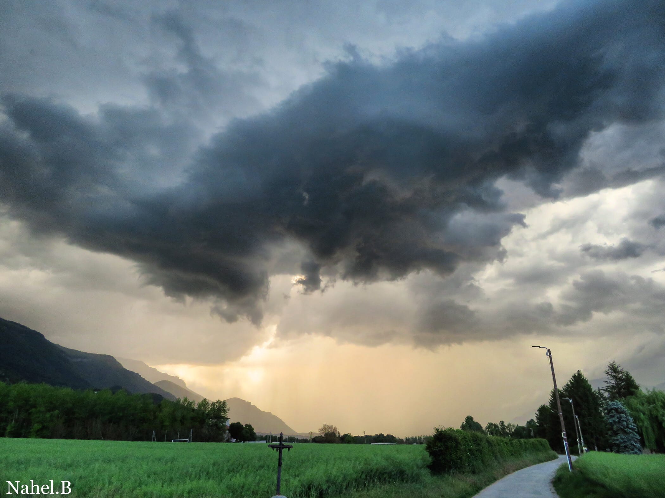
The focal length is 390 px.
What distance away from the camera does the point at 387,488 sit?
69.3 ft

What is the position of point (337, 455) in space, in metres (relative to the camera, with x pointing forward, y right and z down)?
(37.91, 0.45, 20.20)

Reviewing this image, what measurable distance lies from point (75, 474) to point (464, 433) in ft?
95.9

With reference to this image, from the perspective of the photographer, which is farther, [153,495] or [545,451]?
[545,451]

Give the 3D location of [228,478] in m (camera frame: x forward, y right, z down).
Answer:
(21.30, -5.71, 12.62)

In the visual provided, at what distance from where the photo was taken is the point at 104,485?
18688 mm

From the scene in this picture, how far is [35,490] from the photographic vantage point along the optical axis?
16531 millimetres

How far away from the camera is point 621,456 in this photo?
37.9 m

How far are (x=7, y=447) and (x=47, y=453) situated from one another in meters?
12.4

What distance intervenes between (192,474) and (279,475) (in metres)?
12.5

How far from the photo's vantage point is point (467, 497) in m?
22.9

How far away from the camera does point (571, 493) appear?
22.5m

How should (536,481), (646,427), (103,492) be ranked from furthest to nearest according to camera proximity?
(646,427) > (536,481) > (103,492)

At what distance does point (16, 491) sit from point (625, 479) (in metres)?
24.9

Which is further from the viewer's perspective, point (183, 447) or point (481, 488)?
point (183, 447)

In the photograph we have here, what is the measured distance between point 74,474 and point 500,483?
95.5ft

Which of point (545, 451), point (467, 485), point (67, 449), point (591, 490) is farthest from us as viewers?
point (545, 451)

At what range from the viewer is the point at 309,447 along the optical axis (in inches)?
2282

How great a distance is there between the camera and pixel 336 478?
20.8 meters

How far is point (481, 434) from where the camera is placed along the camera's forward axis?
40.4 metres

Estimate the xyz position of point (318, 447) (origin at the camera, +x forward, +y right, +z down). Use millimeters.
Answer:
(61562, -2236, 31499)

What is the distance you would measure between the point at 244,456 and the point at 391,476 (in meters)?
17.1
